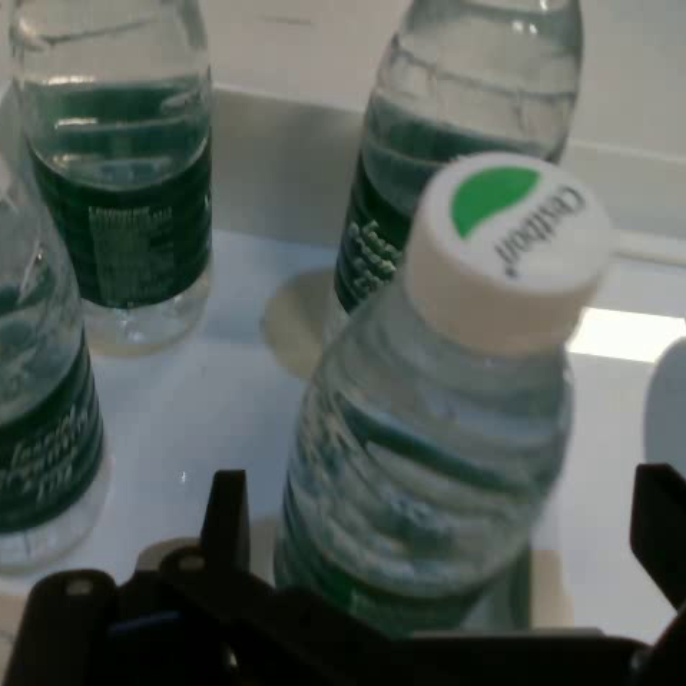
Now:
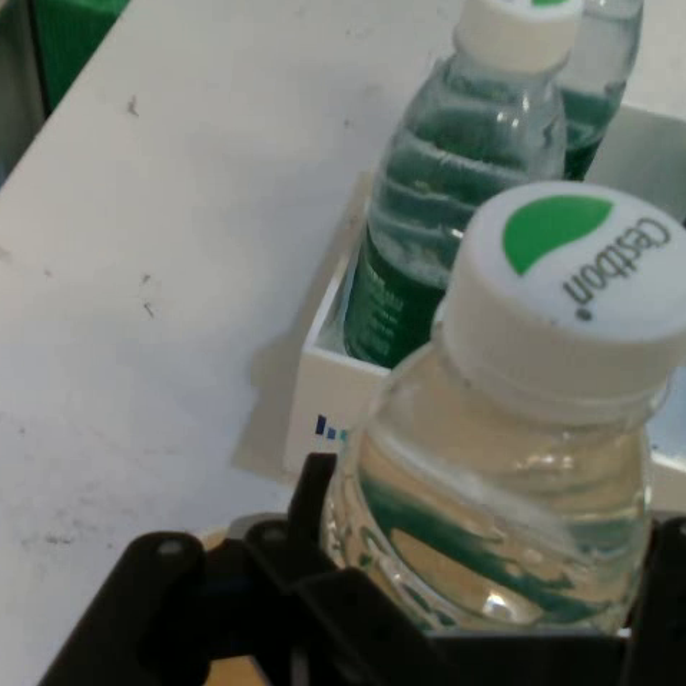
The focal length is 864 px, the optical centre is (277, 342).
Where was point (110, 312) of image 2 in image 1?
out of view
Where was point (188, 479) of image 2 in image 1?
out of view
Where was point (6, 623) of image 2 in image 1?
out of view
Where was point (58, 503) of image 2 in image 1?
out of view
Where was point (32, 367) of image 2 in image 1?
out of view
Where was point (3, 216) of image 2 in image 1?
out of view
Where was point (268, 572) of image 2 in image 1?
on the gripper
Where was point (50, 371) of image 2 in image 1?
out of view
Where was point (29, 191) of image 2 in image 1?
out of view
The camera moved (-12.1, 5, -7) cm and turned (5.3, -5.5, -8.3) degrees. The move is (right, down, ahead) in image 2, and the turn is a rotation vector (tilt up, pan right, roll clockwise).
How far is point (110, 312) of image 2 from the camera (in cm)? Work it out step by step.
Same point in image 1: out of view, so can't triangulate
Depth by eye ≈ 40.6 cm
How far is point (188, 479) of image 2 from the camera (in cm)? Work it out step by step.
Same point in image 1: out of view, so can't triangulate
Depth by eye ≈ 35.3 cm
